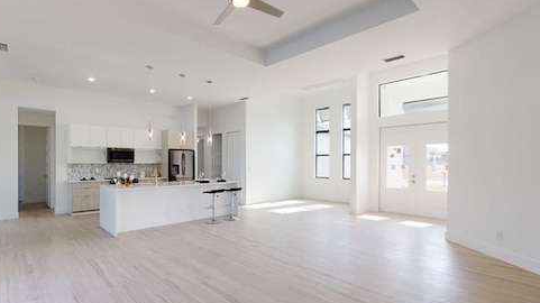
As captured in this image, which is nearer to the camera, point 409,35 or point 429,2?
point 429,2

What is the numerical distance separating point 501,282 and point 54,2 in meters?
5.77

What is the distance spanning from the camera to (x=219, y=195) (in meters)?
7.02

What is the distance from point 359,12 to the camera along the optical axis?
4230 mm

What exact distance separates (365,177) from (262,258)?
4789mm

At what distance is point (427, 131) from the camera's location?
7.29m

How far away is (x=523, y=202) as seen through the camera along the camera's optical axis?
4.02 metres

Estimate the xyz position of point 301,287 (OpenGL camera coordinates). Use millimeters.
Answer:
(312, -1435, -3096)

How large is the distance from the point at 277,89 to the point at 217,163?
4.07m

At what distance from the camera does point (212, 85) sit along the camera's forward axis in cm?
688

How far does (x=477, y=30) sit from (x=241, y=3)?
343cm

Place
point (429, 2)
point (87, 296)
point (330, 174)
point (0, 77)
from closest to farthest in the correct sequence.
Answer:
point (87, 296) → point (429, 2) → point (0, 77) → point (330, 174)

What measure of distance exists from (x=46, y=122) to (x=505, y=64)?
9907 mm

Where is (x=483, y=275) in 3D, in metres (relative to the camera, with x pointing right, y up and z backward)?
(2.43, -1.44, -3.68)

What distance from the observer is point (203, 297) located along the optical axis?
108 inches

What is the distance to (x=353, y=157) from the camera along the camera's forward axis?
25.5 ft

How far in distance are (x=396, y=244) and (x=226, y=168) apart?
6.00m

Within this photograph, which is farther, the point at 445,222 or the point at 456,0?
the point at 445,222

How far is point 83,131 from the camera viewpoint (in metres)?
6.81

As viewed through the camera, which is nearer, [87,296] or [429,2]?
[87,296]

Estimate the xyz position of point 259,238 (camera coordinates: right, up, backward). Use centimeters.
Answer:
(-20, -149, -499)

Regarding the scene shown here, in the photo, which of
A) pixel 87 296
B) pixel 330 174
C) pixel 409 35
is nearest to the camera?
pixel 87 296

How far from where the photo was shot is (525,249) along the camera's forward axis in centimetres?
397
